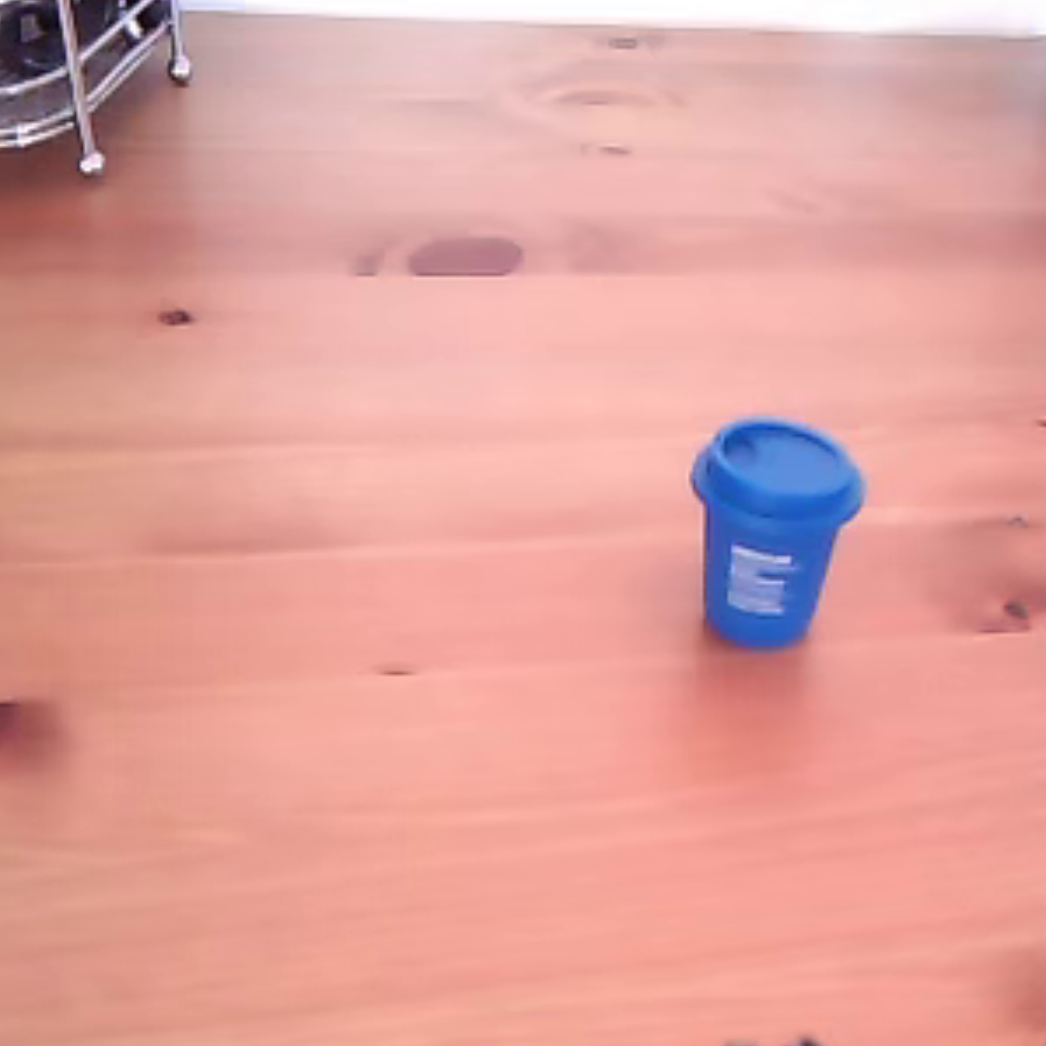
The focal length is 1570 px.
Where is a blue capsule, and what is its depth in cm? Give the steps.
Location: (778, 533)
Opposite edges: (776, 421), (776, 648)
Size in pixels = 648 - 421 = 227 px
Physical size ≈ 4.9 cm
Depth = focal length · physical size / size in pixels = 1570 · 4.9 / 227 = 33.9 cm
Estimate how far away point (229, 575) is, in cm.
35.1
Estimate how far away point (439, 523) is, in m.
0.37
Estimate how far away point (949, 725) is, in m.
0.34
